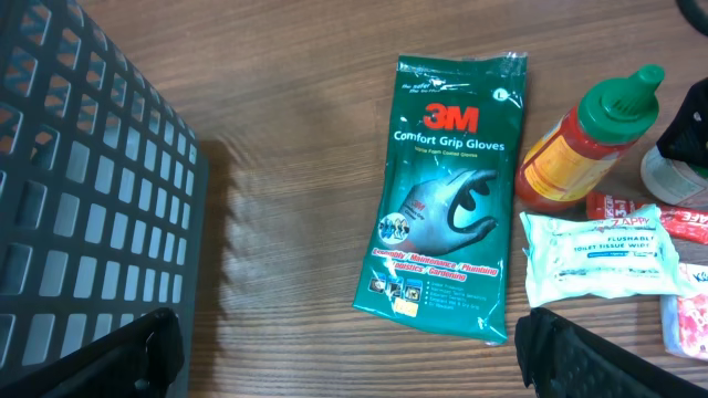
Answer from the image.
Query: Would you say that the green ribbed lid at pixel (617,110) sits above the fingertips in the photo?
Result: Yes.
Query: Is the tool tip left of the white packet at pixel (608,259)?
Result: Yes.
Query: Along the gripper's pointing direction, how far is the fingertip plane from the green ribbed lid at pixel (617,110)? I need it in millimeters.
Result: It's 144mm.
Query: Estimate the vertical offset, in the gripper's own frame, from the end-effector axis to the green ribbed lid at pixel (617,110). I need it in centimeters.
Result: Move the gripper 2.7cm up.
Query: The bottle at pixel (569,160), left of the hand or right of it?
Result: Right, I think.
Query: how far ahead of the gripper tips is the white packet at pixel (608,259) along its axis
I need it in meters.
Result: Estimated 0.175m.
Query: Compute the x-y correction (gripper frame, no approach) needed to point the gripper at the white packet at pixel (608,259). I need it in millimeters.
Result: It's 212mm right and 103mm down.
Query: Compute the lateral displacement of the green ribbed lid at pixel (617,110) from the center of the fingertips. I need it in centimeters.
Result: 15.7cm right or so.
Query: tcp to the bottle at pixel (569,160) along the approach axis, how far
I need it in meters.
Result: Still 0.175m.
